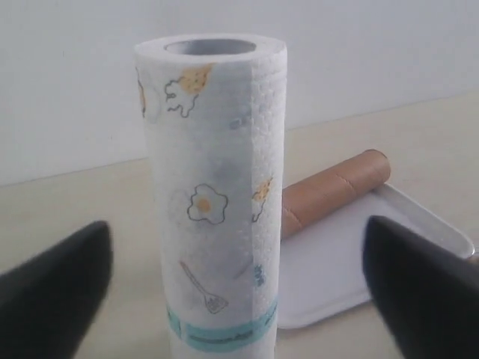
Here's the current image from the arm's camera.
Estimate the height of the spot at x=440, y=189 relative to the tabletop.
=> 0.000 m.
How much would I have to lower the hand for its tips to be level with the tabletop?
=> 0.195 m.
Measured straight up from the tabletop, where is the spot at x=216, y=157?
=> 0.197 m.
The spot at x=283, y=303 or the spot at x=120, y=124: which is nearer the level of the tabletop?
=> The spot at x=283, y=303.
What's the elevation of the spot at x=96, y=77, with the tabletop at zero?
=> 0.143 m.
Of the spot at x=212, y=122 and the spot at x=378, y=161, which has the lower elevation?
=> The spot at x=378, y=161.
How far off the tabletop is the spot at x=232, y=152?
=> 0.199 m.
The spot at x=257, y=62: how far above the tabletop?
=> 0.240 m.
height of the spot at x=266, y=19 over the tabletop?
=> 0.204 m.
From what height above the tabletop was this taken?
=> 0.279 m.
